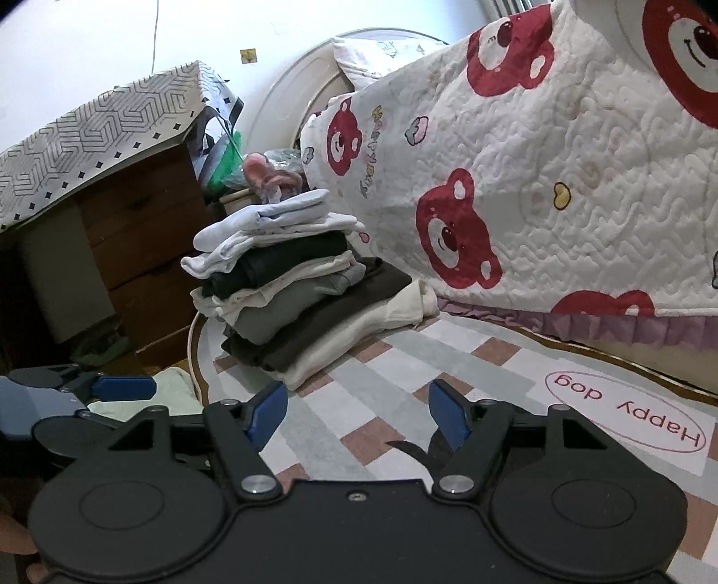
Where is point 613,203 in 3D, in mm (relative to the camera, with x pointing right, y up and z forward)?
(344, 126, 346)

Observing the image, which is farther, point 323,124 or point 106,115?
point 323,124

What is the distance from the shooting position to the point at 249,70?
48.72 inches

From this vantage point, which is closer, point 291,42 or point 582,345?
point 582,345

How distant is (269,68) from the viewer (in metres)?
1.264

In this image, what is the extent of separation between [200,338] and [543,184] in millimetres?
829

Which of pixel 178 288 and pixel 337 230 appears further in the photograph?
pixel 178 288

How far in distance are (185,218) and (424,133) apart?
0.620 metres

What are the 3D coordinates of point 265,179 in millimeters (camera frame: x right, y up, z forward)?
(-288, 350, 968)

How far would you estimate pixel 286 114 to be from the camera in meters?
1.314

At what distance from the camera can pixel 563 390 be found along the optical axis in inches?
15.75

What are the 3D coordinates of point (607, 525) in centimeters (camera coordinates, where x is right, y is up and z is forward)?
(4.3, -3.9, 3.5)

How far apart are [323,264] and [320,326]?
0.112 metres

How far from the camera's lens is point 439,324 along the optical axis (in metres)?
0.675

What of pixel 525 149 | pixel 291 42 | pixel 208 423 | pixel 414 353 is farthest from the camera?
pixel 291 42

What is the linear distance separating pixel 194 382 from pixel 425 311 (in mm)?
541

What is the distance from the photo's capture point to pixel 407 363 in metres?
0.576

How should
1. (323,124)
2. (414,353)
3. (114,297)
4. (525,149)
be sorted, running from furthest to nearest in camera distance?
(323,124)
(114,297)
(414,353)
(525,149)

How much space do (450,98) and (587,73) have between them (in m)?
0.292

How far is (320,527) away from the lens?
0.148 ft

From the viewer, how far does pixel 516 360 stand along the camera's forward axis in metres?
0.495

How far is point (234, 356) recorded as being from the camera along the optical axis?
2.106ft

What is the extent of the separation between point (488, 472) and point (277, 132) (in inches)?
59.46
